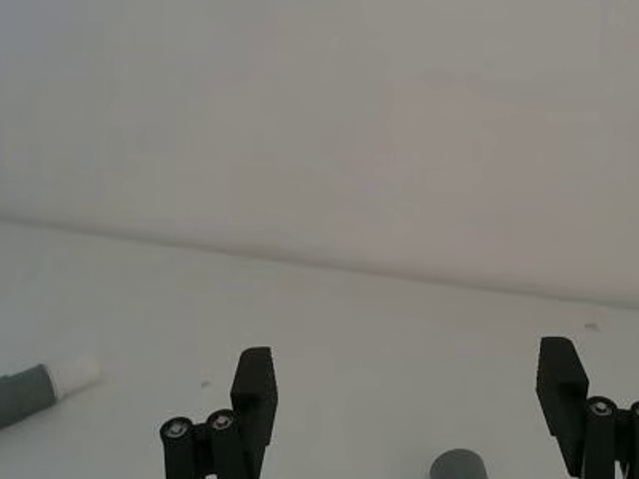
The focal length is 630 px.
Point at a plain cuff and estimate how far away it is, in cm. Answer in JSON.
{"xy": [460, 471], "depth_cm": 29.5}
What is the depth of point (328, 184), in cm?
49.4
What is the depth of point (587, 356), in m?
0.418
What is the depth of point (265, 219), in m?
0.520
